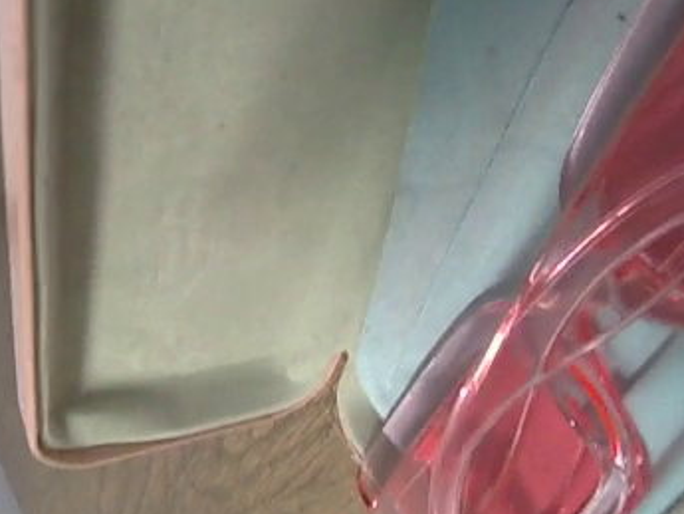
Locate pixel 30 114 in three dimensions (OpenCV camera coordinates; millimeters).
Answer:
(-40, -19, 98)

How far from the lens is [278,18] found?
0.12 metres

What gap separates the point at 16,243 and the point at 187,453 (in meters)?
0.20

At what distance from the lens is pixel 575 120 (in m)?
0.13

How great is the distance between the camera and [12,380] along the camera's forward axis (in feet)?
1.64

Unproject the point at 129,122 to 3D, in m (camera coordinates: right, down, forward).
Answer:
(-0.031, -0.020, 0.111)

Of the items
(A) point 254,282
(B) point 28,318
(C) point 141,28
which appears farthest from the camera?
(A) point 254,282

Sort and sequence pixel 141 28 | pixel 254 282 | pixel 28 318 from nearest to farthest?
pixel 141 28 → pixel 28 318 → pixel 254 282

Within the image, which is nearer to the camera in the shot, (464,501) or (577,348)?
(577,348)

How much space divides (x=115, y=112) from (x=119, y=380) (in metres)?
0.06

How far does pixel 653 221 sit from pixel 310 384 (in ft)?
0.30

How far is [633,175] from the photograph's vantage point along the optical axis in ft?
0.40

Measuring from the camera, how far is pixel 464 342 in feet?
0.50

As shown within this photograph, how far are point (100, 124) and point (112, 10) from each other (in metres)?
0.02

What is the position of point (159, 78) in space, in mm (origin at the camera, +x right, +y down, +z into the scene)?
(-26, -25, 109)

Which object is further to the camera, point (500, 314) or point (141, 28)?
point (500, 314)

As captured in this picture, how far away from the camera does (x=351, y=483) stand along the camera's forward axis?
0.21 metres

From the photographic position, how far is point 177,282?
14.1cm

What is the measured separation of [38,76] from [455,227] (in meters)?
0.08

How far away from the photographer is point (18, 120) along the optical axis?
10.0 centimetres

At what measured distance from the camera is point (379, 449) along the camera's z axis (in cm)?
17.6

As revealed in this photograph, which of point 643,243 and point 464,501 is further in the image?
point 464,501

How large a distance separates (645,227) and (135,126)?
0.08 metres
